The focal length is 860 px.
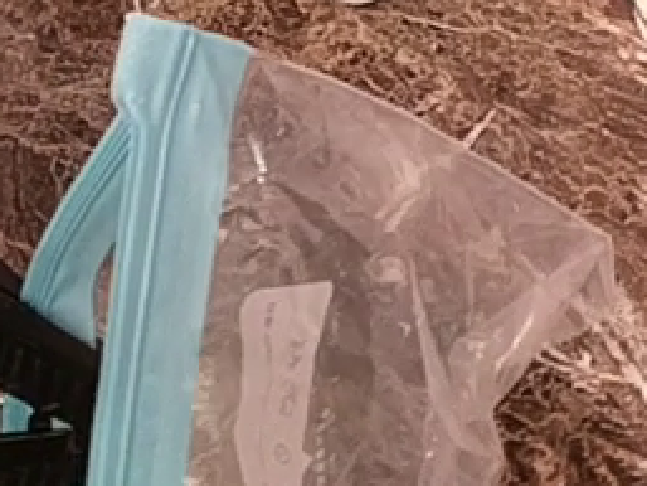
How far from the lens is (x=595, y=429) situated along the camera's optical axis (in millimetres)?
271

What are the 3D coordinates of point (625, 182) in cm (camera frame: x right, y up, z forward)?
(11.5, 2.5, 31.8)

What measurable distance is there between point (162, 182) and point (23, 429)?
55mm

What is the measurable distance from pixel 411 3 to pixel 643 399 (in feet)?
0.636

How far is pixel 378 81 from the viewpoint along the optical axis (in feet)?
1.142

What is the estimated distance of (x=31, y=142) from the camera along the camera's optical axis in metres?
0.348

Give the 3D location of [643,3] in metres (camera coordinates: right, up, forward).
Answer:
(0.143, 0.110, 0.364)

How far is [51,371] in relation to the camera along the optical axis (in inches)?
4.84

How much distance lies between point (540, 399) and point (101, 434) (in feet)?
0.647

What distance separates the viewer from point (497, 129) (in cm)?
33.3

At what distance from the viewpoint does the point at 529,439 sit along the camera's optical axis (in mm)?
271

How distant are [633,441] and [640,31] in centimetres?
18.3

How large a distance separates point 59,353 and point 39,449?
20mm

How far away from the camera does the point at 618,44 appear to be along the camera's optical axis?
1.156ft

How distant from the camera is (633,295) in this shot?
0.966ft

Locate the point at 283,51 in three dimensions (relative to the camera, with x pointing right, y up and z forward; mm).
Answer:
(-16, 81, 360)

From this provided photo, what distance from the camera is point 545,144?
12.92 inches
